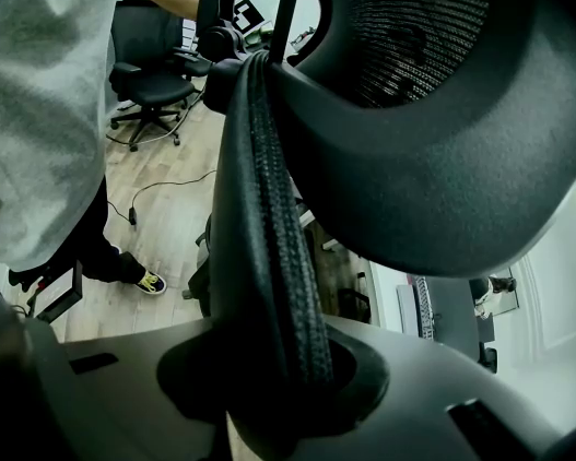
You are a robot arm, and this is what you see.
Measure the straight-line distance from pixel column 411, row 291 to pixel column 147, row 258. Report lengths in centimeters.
132.7

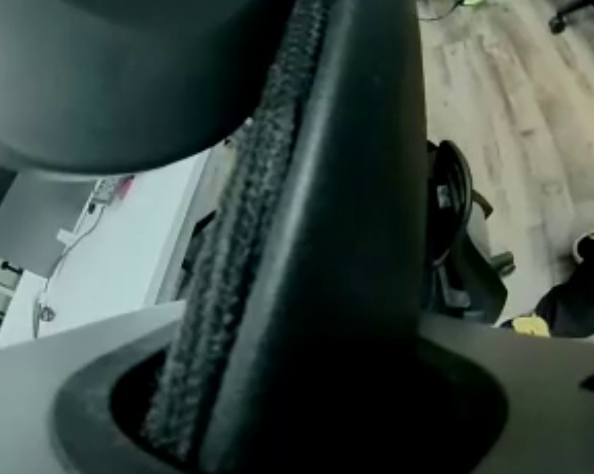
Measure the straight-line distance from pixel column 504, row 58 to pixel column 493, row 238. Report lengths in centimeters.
75.2

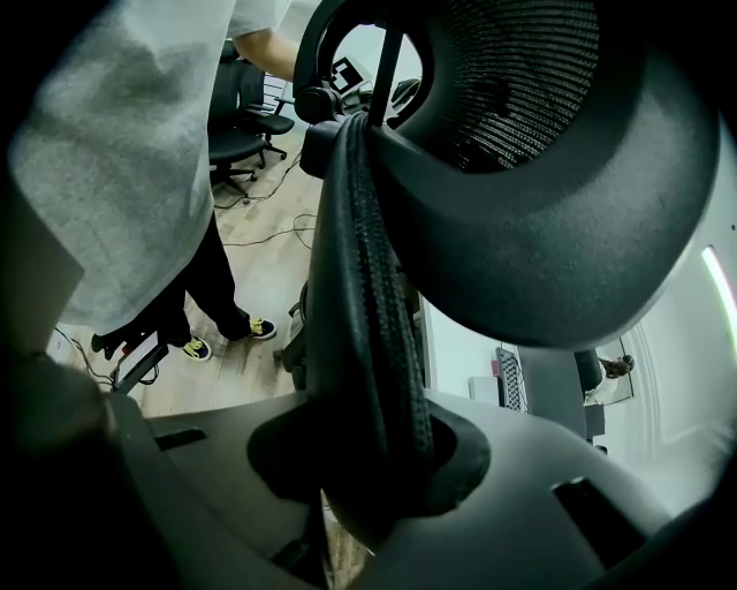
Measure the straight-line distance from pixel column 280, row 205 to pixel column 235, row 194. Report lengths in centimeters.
39.7

